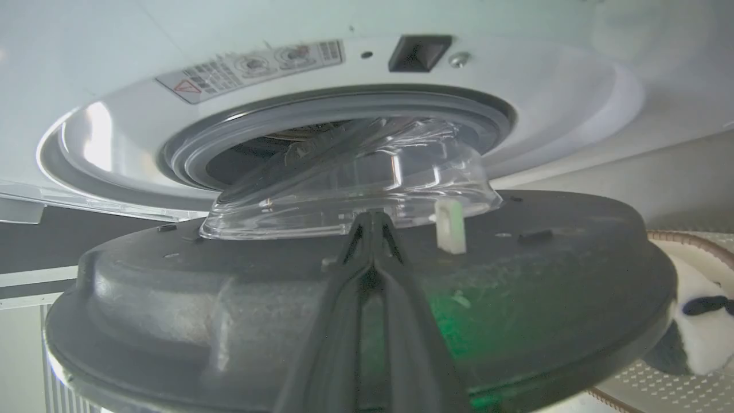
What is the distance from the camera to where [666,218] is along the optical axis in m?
0.399

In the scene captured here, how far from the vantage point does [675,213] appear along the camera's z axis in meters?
0.387

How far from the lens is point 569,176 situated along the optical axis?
1.777ft

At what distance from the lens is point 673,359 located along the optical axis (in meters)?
0.326

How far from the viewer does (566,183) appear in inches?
21.61
